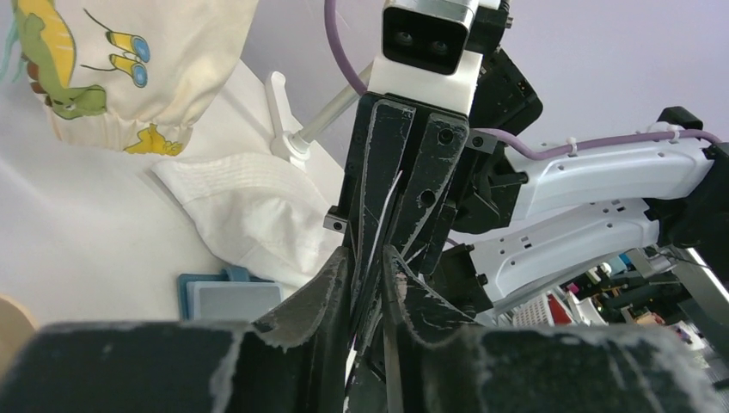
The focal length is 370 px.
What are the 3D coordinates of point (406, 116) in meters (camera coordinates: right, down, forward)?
(0.018, -0.045, 0.185)

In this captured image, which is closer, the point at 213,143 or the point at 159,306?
the point at 159,306

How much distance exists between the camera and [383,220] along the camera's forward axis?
0.186 metres

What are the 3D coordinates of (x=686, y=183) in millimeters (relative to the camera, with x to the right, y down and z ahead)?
(297, -22, 346)

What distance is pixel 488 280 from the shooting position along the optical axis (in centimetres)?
43.1

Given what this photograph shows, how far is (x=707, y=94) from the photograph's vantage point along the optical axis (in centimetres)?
60.2

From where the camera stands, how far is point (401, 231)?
0.187 m

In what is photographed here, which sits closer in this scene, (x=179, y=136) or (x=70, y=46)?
(x=70, y=46)

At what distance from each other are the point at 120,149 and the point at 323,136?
542 millimetres

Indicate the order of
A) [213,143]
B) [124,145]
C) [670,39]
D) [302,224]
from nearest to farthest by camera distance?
[124,145]
[302,224]
[213,143]
[670,39]

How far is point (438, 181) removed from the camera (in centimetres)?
18.8

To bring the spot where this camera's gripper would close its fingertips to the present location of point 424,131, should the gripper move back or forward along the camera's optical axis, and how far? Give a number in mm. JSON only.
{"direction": "forward", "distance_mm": 39}

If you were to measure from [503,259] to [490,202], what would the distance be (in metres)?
0.149

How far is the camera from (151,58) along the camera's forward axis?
0.644ft

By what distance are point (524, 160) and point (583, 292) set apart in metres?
1.189

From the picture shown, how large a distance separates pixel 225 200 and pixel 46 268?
6.43 inches

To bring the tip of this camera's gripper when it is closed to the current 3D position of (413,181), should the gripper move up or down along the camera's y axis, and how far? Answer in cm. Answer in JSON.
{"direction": "up", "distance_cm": 3.2}

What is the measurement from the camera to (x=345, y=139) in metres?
0.756

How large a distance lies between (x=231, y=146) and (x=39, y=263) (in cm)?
26.4

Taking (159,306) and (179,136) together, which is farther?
(159,306)

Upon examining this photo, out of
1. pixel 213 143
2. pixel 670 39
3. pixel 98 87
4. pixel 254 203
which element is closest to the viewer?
pixel 98 87

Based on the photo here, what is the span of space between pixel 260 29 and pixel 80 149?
0.458m

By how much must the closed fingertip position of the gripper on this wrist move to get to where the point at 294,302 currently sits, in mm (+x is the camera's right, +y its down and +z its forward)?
(-16, 4, -60)

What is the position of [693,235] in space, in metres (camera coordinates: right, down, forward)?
(0.336, 0.029, 0.383)

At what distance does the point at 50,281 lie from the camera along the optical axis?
10.16 inches

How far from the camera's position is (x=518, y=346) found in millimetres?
32

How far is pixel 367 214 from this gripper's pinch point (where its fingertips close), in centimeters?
3.8
